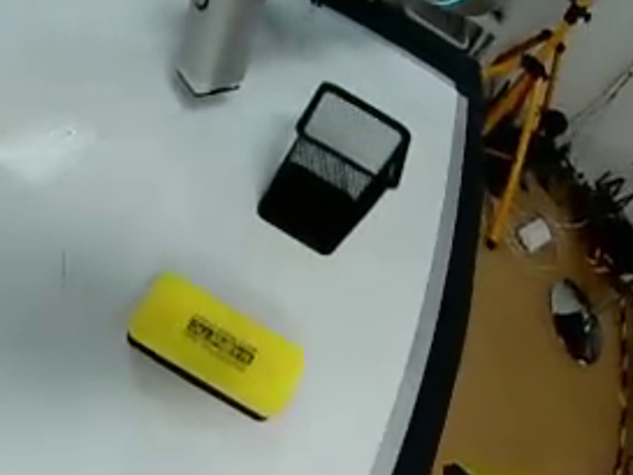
Can you tell how far the eraser @ (219, 344) is from the camera in cm? Answer in a sentence.
Answer: It's about 29.2 cm away.
Pixel (393, 107) vs the probe @ (223, 17): is the first one nearer the camera? Write 1 for yes and 0 for no.
Answer: 0
Which one's nearer, pixel (506, 357) or pixel (395, 147)? Answer in a sentence.
Answer: It's pixel (395, 147).
